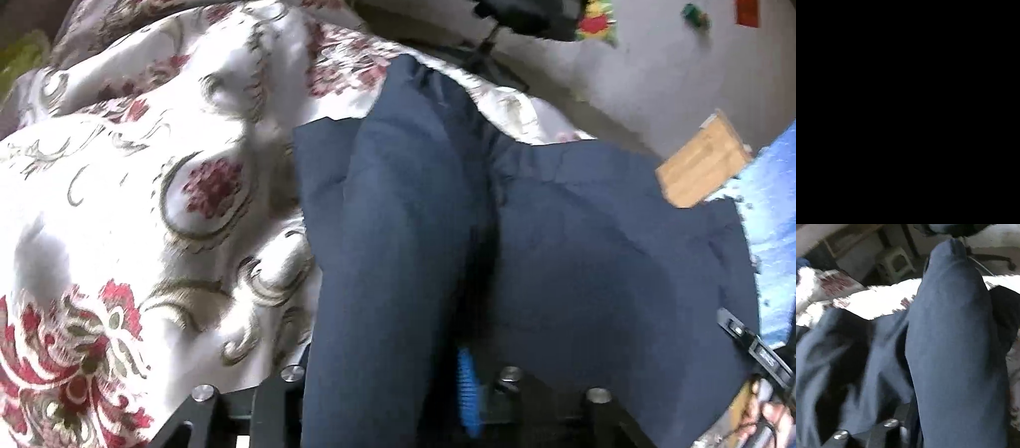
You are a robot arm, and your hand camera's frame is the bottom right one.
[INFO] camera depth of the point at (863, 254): 149.2 centimeters
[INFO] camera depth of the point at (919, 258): 170.6 centimeters
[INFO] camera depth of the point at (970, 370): 7.3 centimeters
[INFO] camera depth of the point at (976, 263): 96.3 centimeters
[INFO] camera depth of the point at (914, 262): 167.7 centimeters
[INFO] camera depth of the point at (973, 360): 7.4 centimeters
